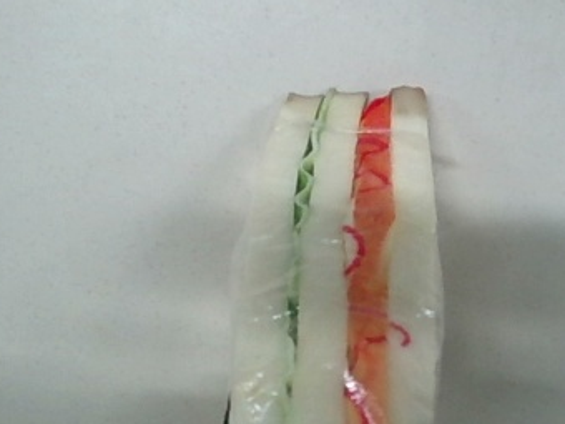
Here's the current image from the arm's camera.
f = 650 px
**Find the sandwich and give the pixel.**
(339, 356)

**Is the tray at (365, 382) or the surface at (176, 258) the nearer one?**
I don't see the tray anywhere in the frame.

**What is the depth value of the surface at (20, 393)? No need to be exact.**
237 mm

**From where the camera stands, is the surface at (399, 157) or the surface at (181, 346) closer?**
The surface at (399, 157)

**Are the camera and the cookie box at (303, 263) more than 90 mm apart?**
This image doesn't seem to have a cookie box in it.

